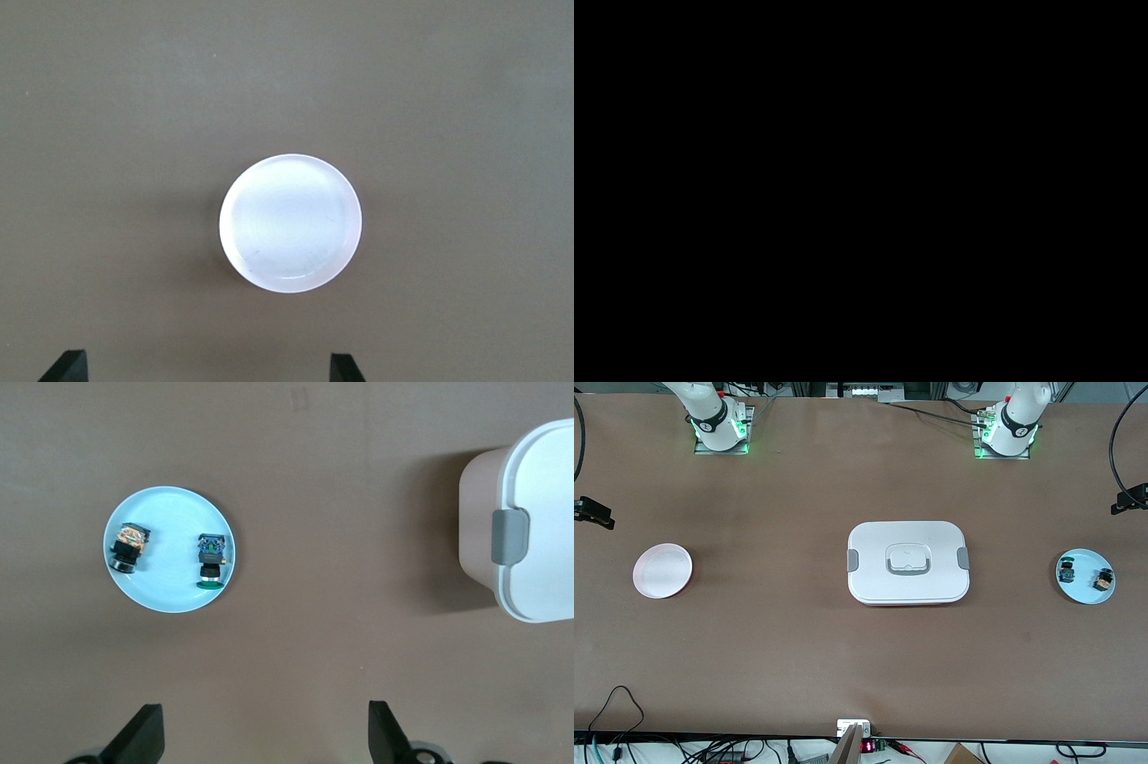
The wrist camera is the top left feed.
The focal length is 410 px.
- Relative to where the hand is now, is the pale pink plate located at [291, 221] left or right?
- Pretty sure it's right.
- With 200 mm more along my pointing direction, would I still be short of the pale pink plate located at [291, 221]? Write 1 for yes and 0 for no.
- 1
